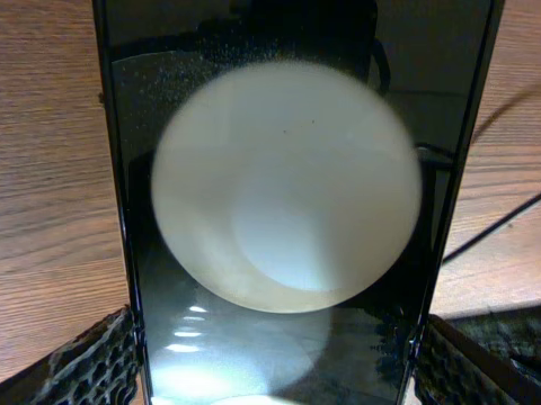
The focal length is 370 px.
**For the log: distance between the surface at 55,167 and the surface at 152,295?**
About 8.7 centimeters apart.

**Going by depth from the camera, is the surface at 152,295 the nearer one relative to the surface at 45,47? Answer yes or no.**
yes

**20 centimeters: is the surface at 402,386 farther than that from the camera? Answer yes or no.**
no

**Which is the more faraway one, the surface at 17,323 or the surface at 239,51?**
the surface at 17,323

